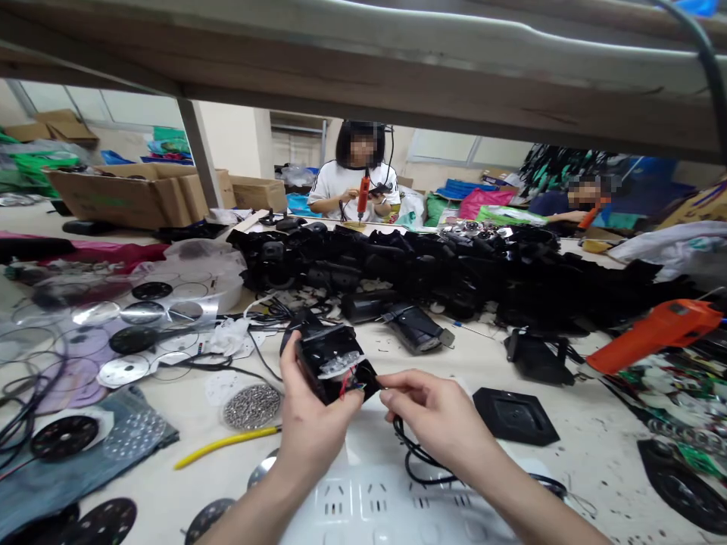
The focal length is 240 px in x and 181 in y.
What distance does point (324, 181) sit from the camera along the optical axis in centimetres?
116.7

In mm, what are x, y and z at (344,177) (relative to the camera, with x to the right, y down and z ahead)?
(-96, -624, 1179)

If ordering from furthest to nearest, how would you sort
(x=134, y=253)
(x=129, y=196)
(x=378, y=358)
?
1. (x=129, y=196)
2. (x=134, y=253)
3. (x=378, y=358)

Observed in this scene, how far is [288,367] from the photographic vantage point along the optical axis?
0.820 feet

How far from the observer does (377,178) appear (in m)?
1.180

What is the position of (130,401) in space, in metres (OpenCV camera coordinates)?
(-0.290, 0.213, 0.291)

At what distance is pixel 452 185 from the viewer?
8.818ft

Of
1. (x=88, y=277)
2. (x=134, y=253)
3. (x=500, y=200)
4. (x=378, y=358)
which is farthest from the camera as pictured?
(x=500, y=200)

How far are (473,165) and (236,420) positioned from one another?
11.544ft

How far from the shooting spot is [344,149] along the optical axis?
1.009 meters

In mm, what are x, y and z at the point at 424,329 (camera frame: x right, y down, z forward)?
(101, 125, 404)

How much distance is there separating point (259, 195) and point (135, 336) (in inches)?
39.83

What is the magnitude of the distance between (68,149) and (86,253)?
288.5cm

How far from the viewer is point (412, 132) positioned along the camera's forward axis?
2.569m

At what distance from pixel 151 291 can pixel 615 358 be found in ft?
2.220

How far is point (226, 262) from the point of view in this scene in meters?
0.478

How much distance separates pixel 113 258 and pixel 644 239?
6.260 feet

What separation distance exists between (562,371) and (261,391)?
492mm

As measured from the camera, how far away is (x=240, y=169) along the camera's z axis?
153.1cm

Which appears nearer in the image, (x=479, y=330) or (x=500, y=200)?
(x=479, y=330)

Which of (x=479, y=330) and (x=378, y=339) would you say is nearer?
(x=378, y=339)

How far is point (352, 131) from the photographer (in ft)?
3.273
